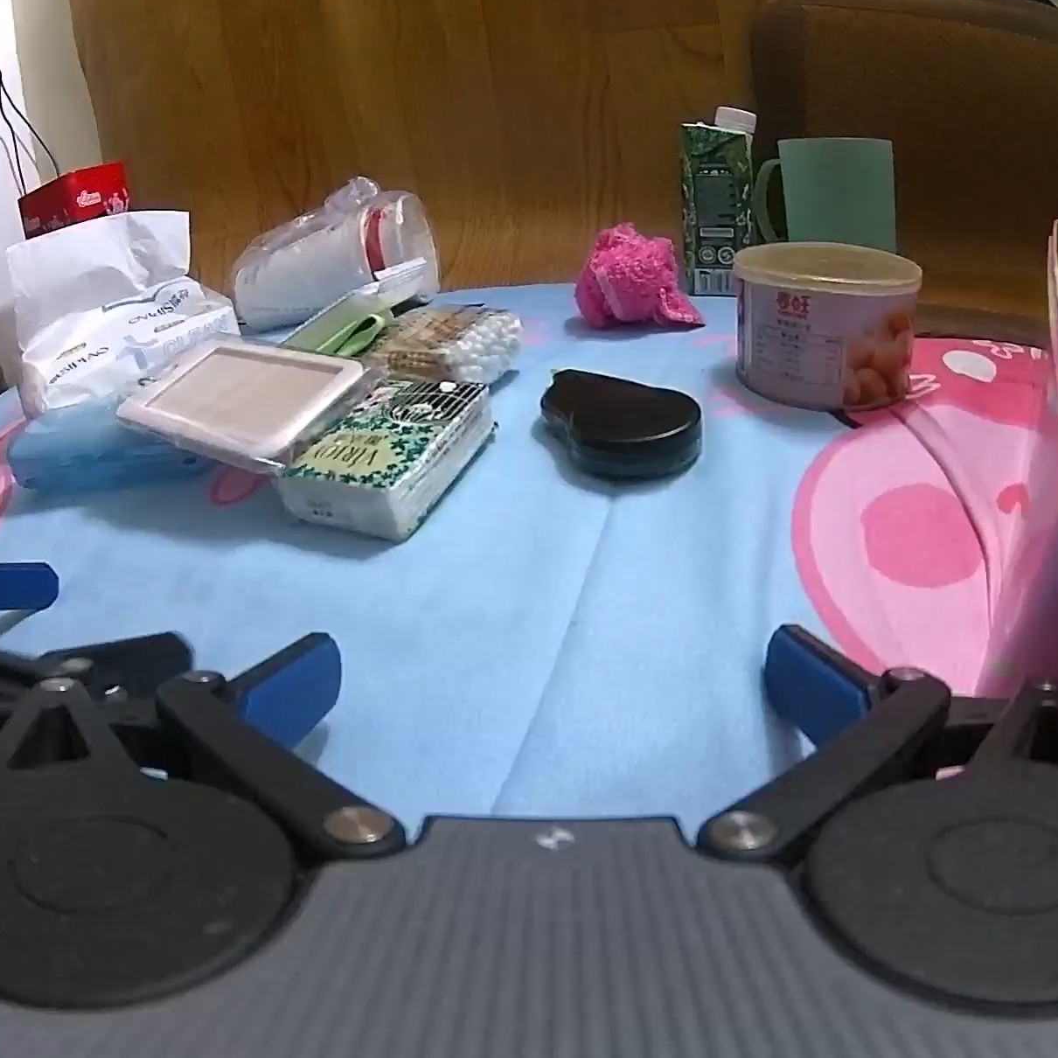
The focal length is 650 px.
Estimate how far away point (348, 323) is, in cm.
29.6
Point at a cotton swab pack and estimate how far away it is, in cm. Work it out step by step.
Position in the image: (454, 342)
Edge pixels: (379, 339), (520, 348)
Span in pixels = √((520 - 379)² + (348 - 339)²) = 141 px
Physical span ≈ 6.8 cm
Distance = focal length × physical span / span in pixels = 650 × 6.8 / 141 = 31.3 cm
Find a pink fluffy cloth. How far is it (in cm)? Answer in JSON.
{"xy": [629, 276], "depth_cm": 33.6}
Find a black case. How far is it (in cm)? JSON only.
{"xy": [620, 438], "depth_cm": 22.1}
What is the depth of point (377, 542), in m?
0.21
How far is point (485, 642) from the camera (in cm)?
17.1
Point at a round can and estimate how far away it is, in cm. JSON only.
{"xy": [830, 324], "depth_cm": 22.8}
